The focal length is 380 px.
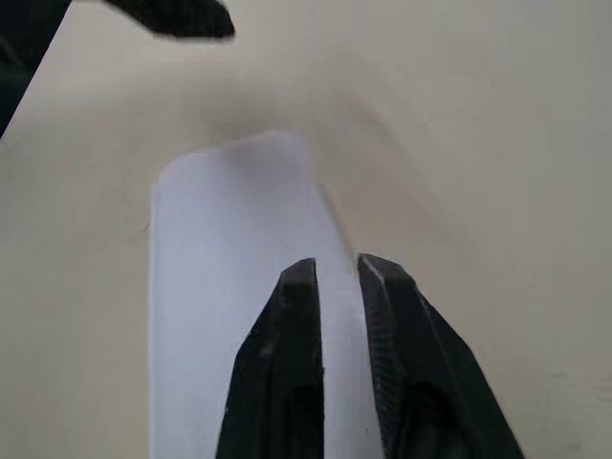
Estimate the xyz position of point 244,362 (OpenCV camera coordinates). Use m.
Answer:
(-0.010, 0.023, 0.066)

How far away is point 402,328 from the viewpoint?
0.220ft

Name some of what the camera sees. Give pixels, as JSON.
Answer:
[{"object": "case", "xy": [229, 286]}]

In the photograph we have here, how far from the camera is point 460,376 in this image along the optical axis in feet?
0.203

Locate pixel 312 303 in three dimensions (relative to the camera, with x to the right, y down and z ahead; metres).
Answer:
(0.002, 0.015, 0.075)

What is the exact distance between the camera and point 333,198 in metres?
0.210

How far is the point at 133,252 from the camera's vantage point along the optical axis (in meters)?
0.217

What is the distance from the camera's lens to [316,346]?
66 millimetres

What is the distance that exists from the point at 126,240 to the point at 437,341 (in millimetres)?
205

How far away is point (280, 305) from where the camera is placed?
0.074 meters

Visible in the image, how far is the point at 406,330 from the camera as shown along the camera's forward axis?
2.63 inches

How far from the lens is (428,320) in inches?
2.70
